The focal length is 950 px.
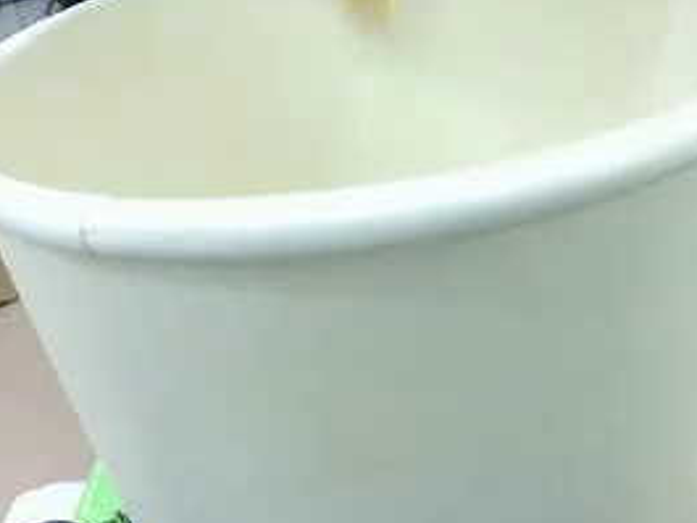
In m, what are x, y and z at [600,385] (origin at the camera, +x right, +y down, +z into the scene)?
(0.019, 0.010, 0.072)

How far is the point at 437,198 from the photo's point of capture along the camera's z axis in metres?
0.060

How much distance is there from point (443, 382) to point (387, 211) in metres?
0.015

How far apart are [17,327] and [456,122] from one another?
375mm

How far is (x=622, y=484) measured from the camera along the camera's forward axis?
8.1 cm

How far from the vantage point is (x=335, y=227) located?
0.060 meters

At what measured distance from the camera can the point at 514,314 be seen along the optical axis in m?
0.066

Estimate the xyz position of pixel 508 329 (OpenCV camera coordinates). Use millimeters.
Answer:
(11, 5, 66)

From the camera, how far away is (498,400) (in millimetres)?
70

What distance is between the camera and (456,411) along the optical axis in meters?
0.070

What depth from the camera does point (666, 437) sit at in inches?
3.17

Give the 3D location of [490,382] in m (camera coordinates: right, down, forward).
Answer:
(0.010, 0.009, 0.069)

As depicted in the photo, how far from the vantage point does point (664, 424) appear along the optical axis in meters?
0.079

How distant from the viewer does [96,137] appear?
0.375ft
